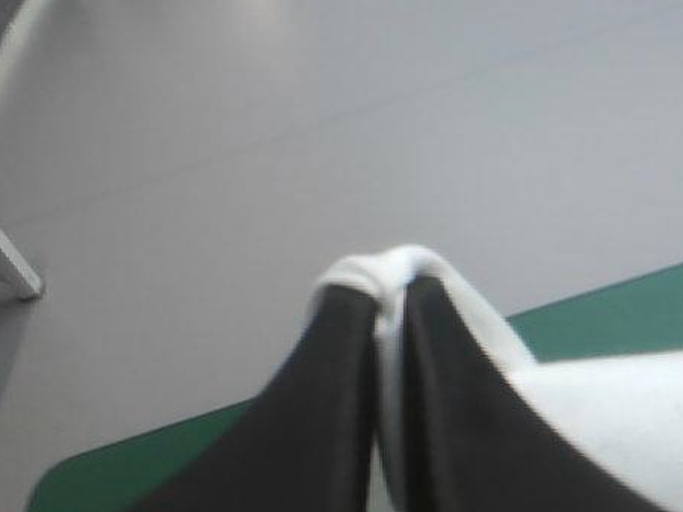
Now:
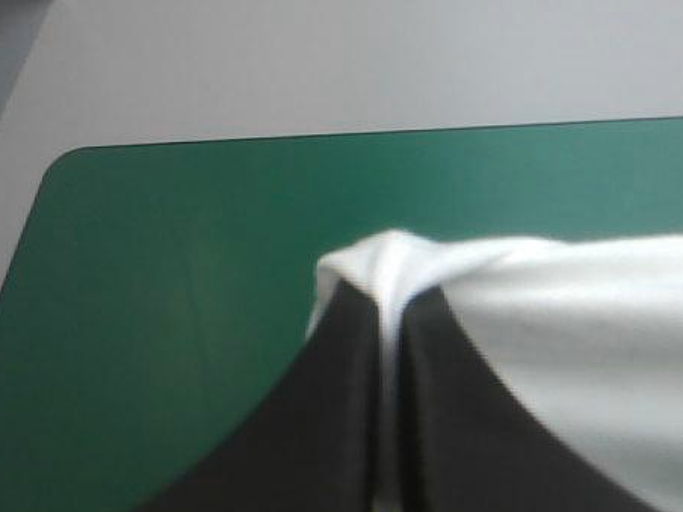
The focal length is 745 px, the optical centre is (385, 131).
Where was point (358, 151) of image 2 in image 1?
hidden
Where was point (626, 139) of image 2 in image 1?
[596, 310]
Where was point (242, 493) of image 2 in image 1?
on the gripper
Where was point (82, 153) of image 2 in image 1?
[69, 463]
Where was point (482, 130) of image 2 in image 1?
hidden
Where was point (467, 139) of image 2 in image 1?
hidden
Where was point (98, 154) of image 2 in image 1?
[90, 454]
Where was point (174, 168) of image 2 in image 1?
[167, 450]
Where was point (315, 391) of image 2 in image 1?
on the gripper
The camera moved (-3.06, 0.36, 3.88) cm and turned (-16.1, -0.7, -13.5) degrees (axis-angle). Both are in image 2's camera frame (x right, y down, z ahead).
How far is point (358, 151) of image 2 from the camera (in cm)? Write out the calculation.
In image 1: hidden, so can't triangulate
Estimated depth ≈ 63.9 cm
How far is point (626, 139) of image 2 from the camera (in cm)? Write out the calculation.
In image 1: (596, 310)
Lens distortion: small
With the camera's turn undone = (596, 310) rotated by (16.1, 0.7, 13.5) degrees = (576, 143)
Shift in x = 576 − 626 = -50 px
Pixels from centre = 576 − 385 = 191 px
Depth = (focal length × move right − pixels from centre × move ahead) / shift = (745 × (-3.06) − 191 × 3.88) / (-50) = (-2279.7 − 741.08) / (-50) = -3020.78 / (-50) = 60.4 cm
